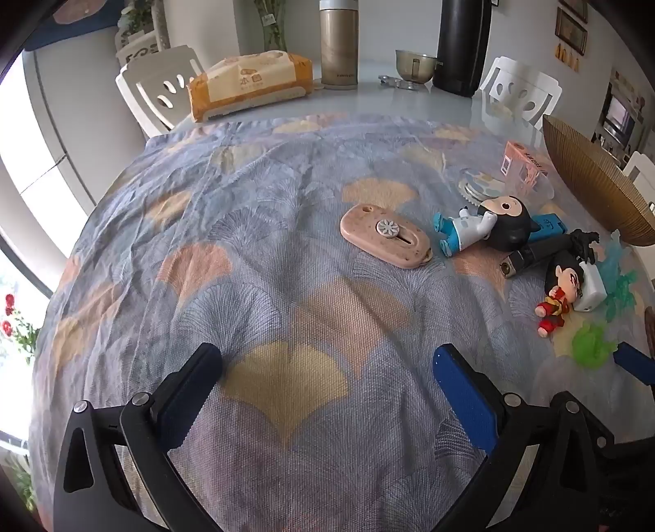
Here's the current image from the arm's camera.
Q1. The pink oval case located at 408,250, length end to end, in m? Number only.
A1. 0.059

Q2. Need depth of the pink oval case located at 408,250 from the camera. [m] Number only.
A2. 0.138

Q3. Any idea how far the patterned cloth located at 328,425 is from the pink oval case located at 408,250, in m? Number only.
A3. 0.102

